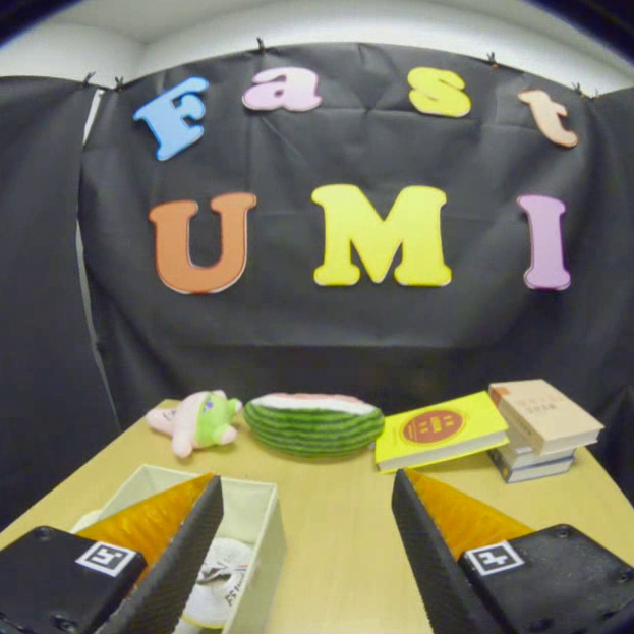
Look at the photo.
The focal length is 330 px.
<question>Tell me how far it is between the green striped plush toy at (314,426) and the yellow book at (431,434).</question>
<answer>24.5 centimeters</answer>
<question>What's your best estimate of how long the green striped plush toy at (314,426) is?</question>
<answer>29.1 centimeters</answer>
